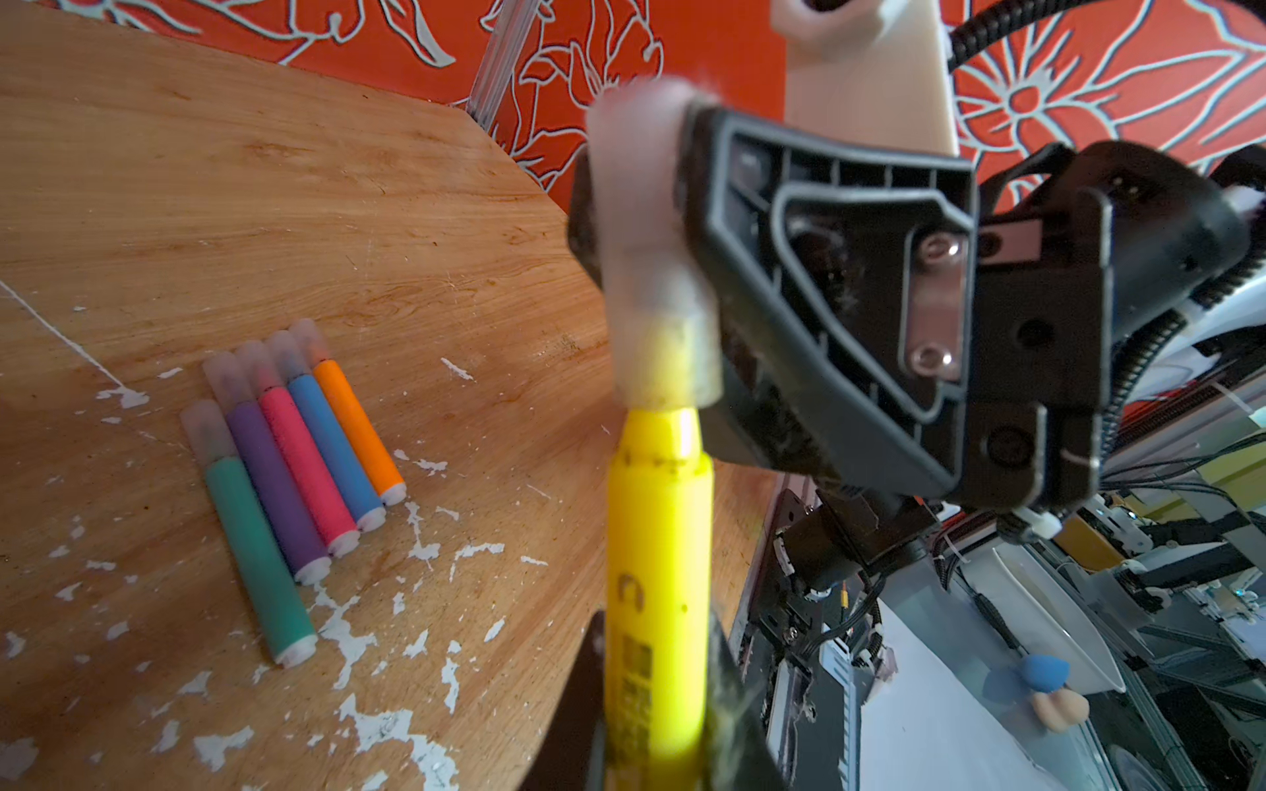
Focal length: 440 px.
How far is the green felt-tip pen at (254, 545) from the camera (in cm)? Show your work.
Physical span ≈ 13.6 cm
Endpoints: (198, 401), (300, 663)
Span in the image = √((300 - 198)² + (663 - 401)²) = 281 px
Depth = focal length · physical span / span in the image = 440 · 13.6 / 281 = 21.3 cm
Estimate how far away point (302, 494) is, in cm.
23.0
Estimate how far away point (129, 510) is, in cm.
19.5
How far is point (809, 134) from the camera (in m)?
0.068
